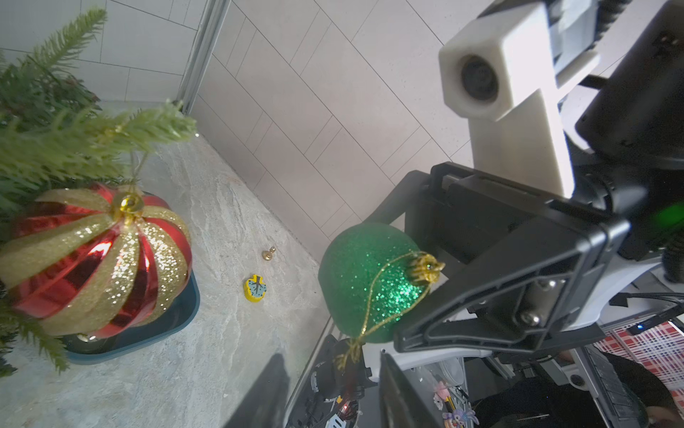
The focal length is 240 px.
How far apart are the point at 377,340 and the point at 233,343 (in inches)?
16.27

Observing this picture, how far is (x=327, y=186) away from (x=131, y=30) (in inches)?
20.63

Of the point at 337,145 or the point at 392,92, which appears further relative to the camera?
the point at 337,145

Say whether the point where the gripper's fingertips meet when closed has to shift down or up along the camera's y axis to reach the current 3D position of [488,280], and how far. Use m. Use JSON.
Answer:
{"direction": "up", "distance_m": 0.027}

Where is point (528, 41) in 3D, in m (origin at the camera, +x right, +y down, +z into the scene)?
(0.075, -0.066, 0.092)

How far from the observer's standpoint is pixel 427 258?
0.367ft

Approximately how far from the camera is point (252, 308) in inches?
19.67

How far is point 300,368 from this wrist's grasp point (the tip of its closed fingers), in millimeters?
468

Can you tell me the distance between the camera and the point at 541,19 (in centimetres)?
9.1

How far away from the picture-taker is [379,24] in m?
0.504

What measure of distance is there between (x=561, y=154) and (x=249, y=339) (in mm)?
503

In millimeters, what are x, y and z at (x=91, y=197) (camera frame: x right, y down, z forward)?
(-108, -11, 106)

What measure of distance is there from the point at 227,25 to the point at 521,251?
0.781 meters

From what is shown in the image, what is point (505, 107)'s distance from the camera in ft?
0.332

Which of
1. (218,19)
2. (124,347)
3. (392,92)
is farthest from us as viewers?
(218,19)

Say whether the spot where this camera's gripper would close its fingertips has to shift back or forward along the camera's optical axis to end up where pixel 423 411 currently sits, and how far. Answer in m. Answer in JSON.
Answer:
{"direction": "back", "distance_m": 0.034}

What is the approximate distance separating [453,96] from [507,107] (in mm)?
24

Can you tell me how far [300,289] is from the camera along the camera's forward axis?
61.2cm

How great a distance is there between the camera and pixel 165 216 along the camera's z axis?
0.421 feet

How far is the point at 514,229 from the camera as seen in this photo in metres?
0.114

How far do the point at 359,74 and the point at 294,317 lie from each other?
0.548 m

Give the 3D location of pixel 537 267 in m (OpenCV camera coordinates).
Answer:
(0.086, 0.018, 0.101)

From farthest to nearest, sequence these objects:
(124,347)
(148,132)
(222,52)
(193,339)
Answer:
(222,52), (193,339), (124,347), (148,132)

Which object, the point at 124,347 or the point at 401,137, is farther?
the point at 401,137

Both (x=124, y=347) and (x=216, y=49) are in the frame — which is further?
(x=216, y=49)

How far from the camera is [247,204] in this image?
654 millimetres

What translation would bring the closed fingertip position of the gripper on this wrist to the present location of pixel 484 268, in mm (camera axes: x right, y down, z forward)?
(68, -31, 13)
